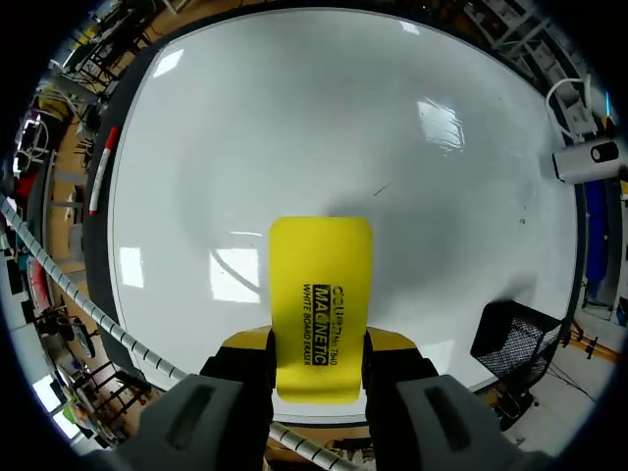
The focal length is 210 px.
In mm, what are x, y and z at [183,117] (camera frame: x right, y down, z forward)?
(-157, -142, 168)

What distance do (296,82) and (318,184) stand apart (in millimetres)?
117

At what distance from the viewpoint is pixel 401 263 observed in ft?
0.574

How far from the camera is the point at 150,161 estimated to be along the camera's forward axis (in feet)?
0.558

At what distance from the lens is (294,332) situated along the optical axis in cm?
9.9

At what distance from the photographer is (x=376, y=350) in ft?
0.283

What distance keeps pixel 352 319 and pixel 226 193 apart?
15.1cm

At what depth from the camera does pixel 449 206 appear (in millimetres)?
173

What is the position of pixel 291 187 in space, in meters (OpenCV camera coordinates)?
(-0.023, -0.045, 0.172)

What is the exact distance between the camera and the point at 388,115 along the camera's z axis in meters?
0.169

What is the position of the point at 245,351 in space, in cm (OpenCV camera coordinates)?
(-3.5, 5.3, 8.3)

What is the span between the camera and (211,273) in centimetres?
17.6

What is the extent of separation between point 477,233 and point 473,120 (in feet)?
0.463

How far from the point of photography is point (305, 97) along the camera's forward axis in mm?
168

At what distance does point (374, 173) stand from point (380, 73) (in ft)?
0.419

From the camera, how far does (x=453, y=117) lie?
6.63 inches

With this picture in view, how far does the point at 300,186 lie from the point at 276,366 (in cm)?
13.8

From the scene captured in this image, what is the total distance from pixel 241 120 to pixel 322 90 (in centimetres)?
8.5
